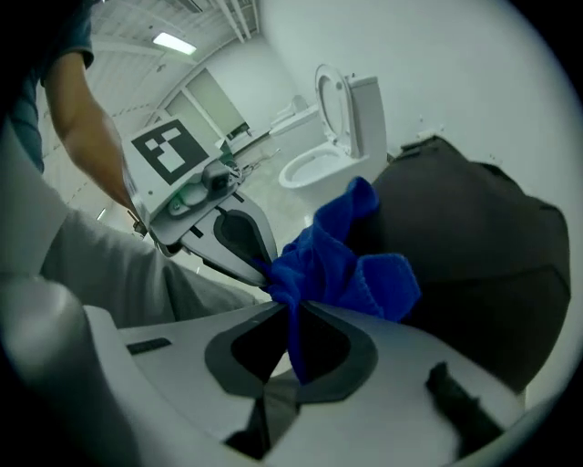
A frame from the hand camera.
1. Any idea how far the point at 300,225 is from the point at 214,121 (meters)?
4.59 metres
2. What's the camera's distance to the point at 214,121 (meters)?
3.11 metres
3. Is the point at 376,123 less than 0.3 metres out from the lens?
No
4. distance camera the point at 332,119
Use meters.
0.65 metres
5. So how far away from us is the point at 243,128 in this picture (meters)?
3.41 metres
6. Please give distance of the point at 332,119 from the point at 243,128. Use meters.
4.13 metres
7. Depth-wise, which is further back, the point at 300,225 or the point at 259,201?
The point at 259,201
